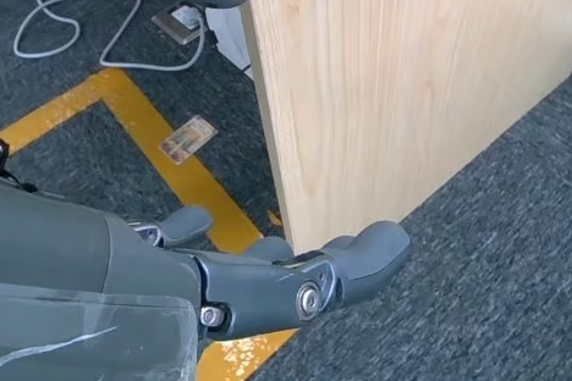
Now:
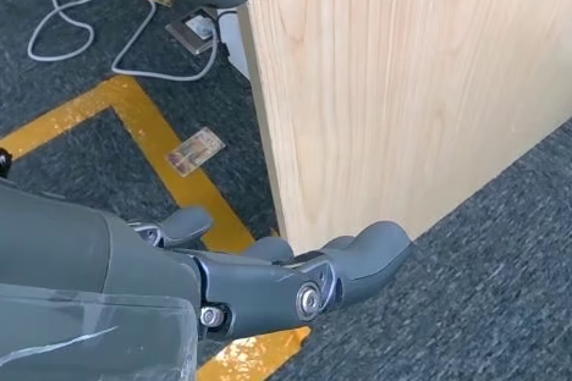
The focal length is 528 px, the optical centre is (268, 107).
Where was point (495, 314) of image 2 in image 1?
[490, 281]
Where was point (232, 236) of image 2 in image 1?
[230, 226]
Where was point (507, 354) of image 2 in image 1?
[504, 318]
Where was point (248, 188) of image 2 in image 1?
[243, 172]
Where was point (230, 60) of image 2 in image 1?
[218, 48]
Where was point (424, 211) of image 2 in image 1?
[418, 185]
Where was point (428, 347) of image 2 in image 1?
[427, 316]
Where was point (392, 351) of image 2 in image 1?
[393, 321]
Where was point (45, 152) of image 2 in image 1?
[37, 147]
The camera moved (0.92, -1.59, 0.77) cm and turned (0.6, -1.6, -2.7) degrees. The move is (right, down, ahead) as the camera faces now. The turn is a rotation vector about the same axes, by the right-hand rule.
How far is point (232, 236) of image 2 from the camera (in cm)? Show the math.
Match in image 1: (230, 226)
Lens distortion: small
Without the rotation = (230, 226) rotated by (-0.6, 1.6, 2.7) degrees = (239, 230)
Parallax in x = 239 − 232 = 7 px, too small to triangulate
Depth by eye ≈ 75.6 cm
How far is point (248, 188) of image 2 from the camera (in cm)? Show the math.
Match in image 1: (243, 172)
Lens distortion: small
Without the rotation = (243, 172) rotated by (-0.6, 1.6, 2.7) degrees = (255, 177)
Parallax in y = 177 − 188 = -11 px
Pixels from centre = 177 − 107 = 70 px
Depth = (focal length × move down − pixels from centre × move ahead) / parallax = (528 × (-1.59) − 70 × 0.77) / (-11) = (-839.52 − 53.9) / (-11) = -893.42 / (-11) = 81.2 cm
